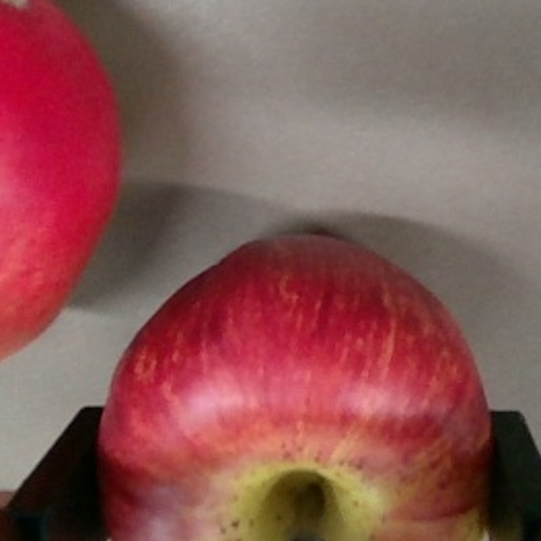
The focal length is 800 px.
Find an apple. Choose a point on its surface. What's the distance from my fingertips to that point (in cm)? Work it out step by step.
Where the fingertips would meet: at (299, 468), depth ~ 16.4 cm
Apple: at (295, 445), depth ~ 12.7 cm
Forward = object depth - fingertip depth = 12.7 - 16.4 = -3.7 cm
Right of the fingertips ~ 0.2 cm
Down from the fingertips ~ -1.8 cm
Distance = sqrt(forward**2 + right**2 + down**2) = sqrt((-3.7)**2 + 0.2**2 + (-1.8)**2) = 4.1 cm
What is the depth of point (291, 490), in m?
0.14
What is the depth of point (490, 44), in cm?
16.9
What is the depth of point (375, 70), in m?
0.17
